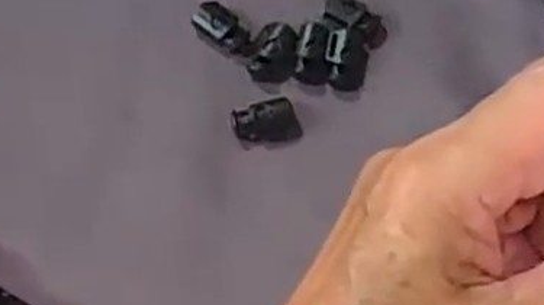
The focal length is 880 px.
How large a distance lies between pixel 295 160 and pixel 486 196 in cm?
9.2

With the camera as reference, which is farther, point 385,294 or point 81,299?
point 81,299

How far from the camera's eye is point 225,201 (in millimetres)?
292

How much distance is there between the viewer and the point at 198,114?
302 mm

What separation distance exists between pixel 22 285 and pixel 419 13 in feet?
0.546

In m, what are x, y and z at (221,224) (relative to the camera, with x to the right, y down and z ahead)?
(-0.017, 0.024, 0.290)

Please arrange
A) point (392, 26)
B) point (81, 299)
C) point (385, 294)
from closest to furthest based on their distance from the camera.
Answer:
point (385, 294)
point (81, 299)
point (392, 26)

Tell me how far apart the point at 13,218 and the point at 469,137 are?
0.523 feet

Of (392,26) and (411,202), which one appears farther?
(392,26)

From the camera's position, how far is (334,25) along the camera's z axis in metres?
0.309

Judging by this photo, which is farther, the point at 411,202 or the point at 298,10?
the point at 298,10

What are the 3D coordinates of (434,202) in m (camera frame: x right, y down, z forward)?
(0.040, 0.012, 0.214)

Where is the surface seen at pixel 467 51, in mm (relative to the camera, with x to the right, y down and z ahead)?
(70, -36, 312)

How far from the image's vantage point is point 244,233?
28.8cm

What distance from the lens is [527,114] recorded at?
22.0 centimetres

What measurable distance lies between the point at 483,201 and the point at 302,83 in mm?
105

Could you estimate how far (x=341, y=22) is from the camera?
0.310 meters

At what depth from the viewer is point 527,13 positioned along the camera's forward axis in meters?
0.317

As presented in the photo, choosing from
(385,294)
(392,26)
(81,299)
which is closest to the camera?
(385,294)

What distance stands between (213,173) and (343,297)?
9.1cm

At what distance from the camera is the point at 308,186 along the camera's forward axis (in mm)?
292

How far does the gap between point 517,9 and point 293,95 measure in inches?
3.47

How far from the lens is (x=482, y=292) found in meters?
0.218
